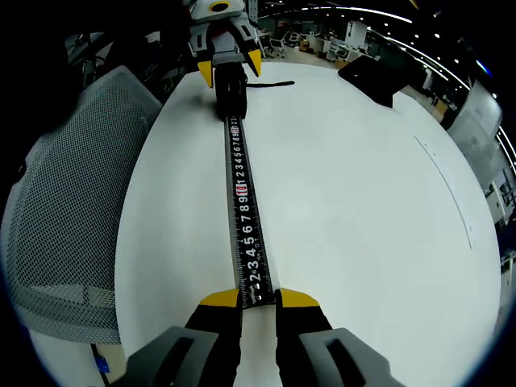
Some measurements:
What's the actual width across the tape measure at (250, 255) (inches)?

1.0 in.

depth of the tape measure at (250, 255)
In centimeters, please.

12.6 cm.

